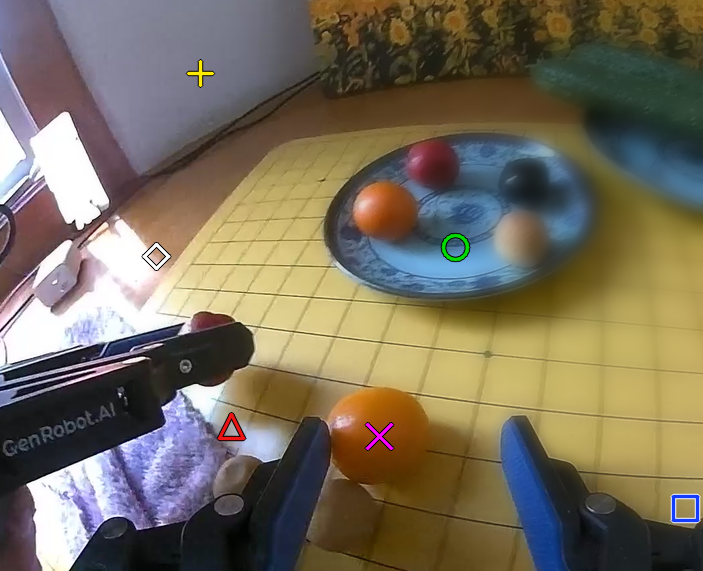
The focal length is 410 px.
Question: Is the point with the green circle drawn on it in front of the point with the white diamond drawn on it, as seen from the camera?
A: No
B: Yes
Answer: B: Yes

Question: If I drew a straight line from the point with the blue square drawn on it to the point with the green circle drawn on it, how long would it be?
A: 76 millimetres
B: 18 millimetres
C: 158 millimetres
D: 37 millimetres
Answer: C: 158 millimetres

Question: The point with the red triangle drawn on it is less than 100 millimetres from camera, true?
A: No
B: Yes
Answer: A: No

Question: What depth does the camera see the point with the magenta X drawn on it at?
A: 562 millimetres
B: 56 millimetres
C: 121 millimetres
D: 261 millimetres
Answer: C: 121 millimetres

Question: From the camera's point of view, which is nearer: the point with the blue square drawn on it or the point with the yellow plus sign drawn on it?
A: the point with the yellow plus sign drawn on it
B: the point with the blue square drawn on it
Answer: B: the point with the blue square drawn on it

